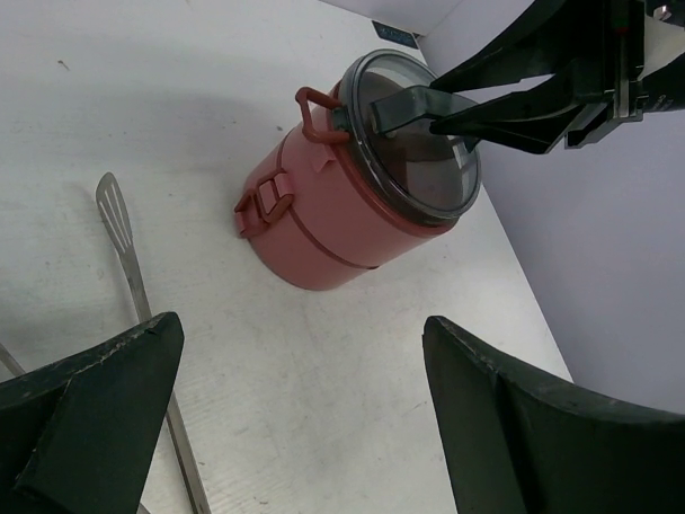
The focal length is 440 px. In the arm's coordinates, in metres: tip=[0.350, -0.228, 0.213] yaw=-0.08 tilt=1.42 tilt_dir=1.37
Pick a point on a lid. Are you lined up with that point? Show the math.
Lid: at (426, 174)
Where the gripper would land if lowered vertically: (125, 414)
Error right in the picture ~ 0.135 m
Error up in the picture ~ 0.164 m
Picture right, in the arm's axes = (cos(yaw), sin(yaw)) = (cos(-0.08), sin(-0.08)) = (0.997, -0.080)
Picture up, in the arm's axes = (-sin(yaw), cos(yaw)) = (0.080, 0.997)
Move = error right * picture right + error up * picture up = 0.135 * (0.997, -0.080) + 0.164 * (0.080, 0.997) = (0.148, 0.153) m
Goal = tip + move = (0.350, -0.228) + (0.148, 0.153) = (0.498, -0.075) m
Distance to move = sqrt(0.148**2 + 0.153**2) = 0.213 m
Lined up (within 0.02 m)? 0.213 >= 0.02, so no
